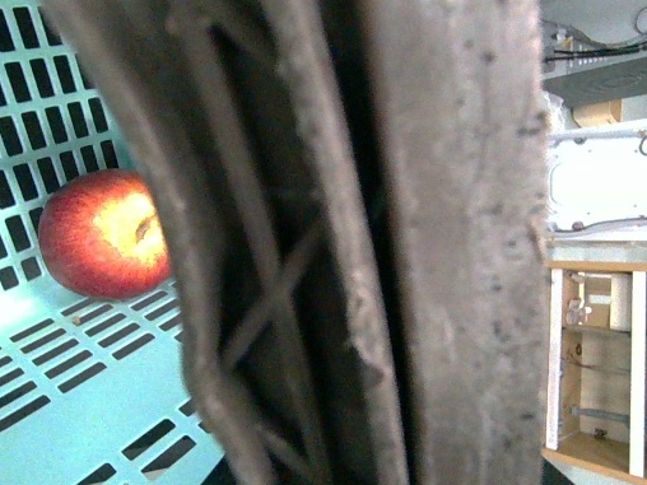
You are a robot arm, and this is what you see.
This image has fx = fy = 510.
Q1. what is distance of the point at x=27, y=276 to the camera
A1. I'd estimate 10.9 inches.

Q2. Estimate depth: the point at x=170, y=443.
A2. 8.2 inches, roughly.

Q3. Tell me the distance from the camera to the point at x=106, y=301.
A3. Depth: 11.0 inches.

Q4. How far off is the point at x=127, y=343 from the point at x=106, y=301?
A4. About 1.3 inches, straight-line.

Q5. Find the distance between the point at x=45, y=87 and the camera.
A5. Roughly 10.6 inches.

